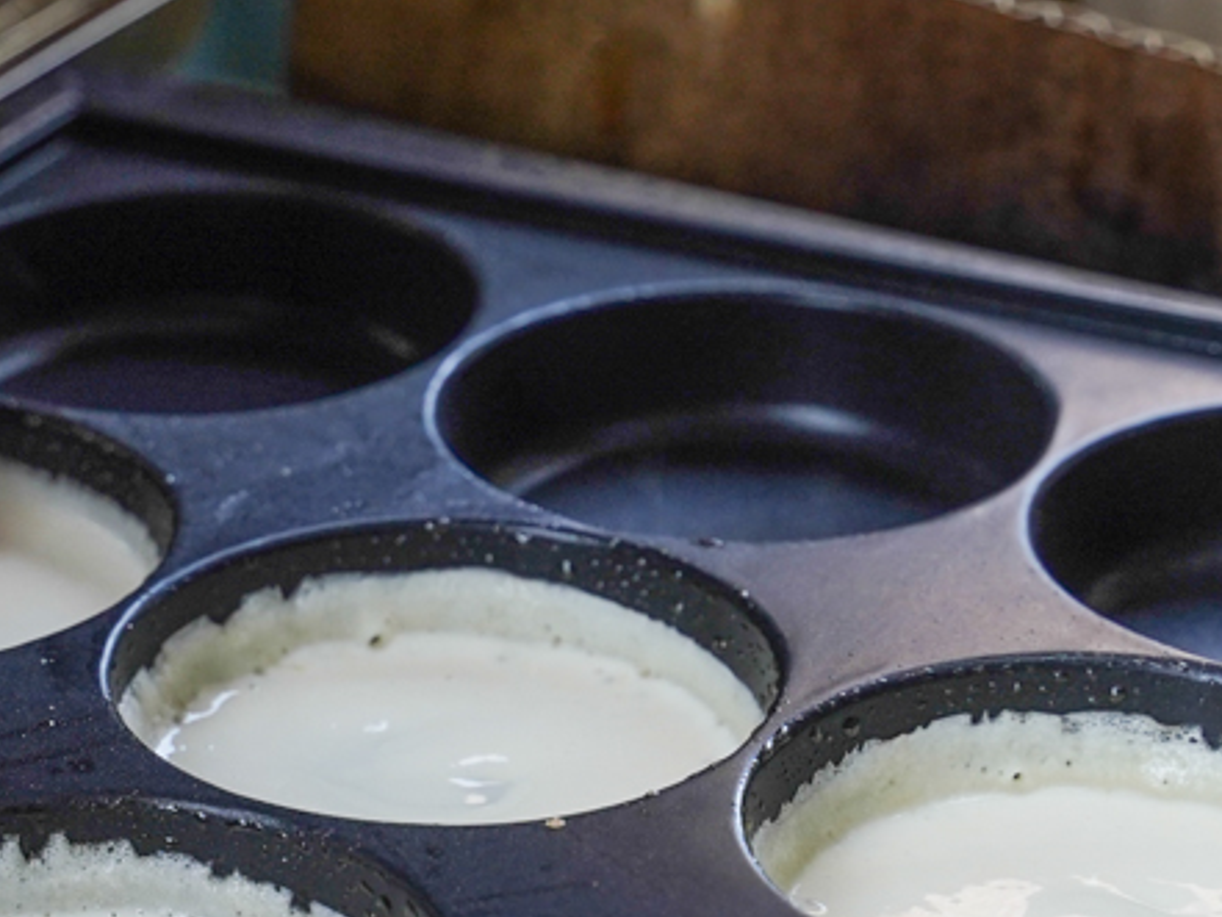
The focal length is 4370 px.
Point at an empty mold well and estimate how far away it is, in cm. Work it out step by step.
Location: (746, 416)
Edge pixels: (436, 416), (1051, 422)
Size in the image = √((1051 - 436)² + (422 - 416)²) = 615 px
Real size ≈ 8.5 cm
Distance = focal length × real size / size in the image = 4370 × 8.5 / 615 = 60.4 cm
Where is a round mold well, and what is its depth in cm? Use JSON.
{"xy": [98, 826], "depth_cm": 49.3}
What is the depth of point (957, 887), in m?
0.511
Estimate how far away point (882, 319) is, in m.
0.599
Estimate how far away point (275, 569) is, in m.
0.549
